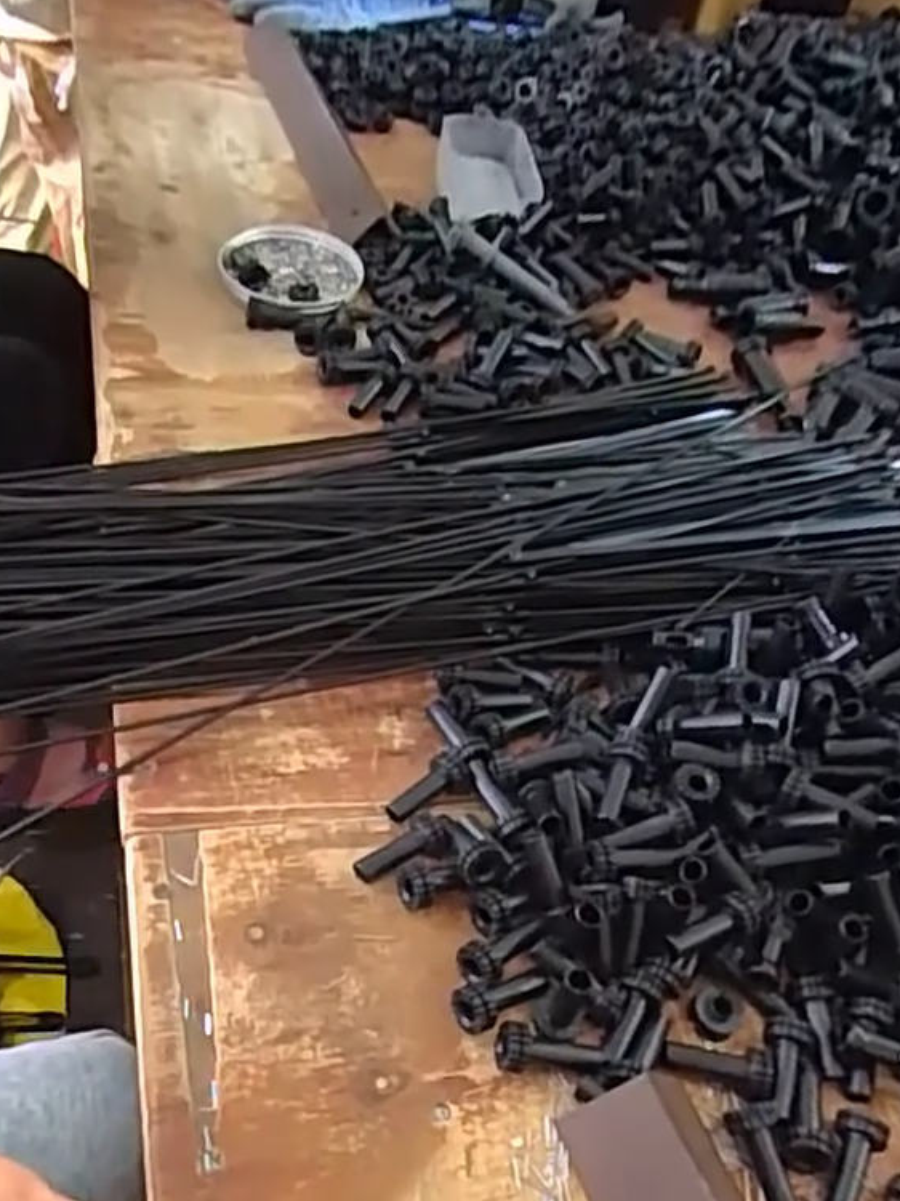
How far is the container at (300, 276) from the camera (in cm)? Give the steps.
Opposite edges: (217, 257), (364, 281)
Physical size ≈ 9.6 cm
Size in pixels = √((364 - 217)² + (281 - 257)²) = 149 px
Focal length ≈ 1060 px
Depth = focal length × physical size / size in pixels = 1060 × 9.6 / 149 = 68.3 cm
